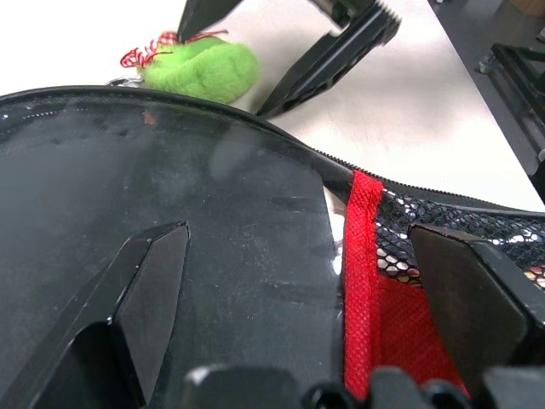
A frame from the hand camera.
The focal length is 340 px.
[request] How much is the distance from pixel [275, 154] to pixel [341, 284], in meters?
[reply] 0.058
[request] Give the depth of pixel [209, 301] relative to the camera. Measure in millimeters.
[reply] 100
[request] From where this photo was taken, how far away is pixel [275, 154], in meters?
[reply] 0.139
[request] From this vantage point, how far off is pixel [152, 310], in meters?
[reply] 0.072
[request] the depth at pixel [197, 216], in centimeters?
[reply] 11.8
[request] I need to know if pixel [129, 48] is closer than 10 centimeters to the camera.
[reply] nope
